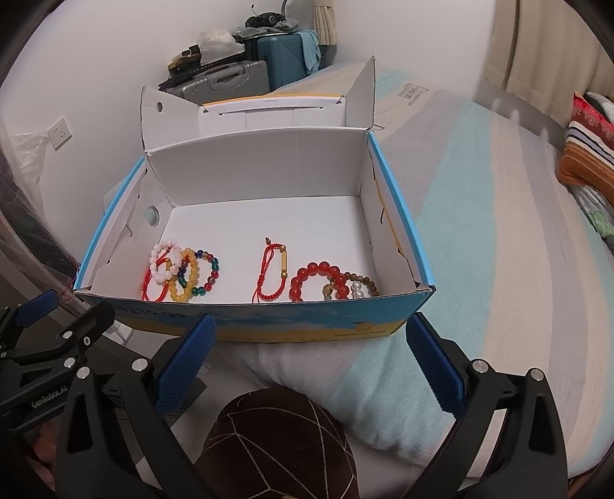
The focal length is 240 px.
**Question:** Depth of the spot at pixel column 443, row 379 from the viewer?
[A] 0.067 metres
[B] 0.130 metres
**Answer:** A

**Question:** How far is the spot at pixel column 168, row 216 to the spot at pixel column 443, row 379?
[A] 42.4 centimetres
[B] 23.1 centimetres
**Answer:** A

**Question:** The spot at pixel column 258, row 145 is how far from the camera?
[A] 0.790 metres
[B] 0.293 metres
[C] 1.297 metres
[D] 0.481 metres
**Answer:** B

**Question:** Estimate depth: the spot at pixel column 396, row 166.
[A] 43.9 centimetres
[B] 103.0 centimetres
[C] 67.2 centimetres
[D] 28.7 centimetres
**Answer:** A

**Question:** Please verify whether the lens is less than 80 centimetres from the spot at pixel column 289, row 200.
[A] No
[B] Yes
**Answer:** B

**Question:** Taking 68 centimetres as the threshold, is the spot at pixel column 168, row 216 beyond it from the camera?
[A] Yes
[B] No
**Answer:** B

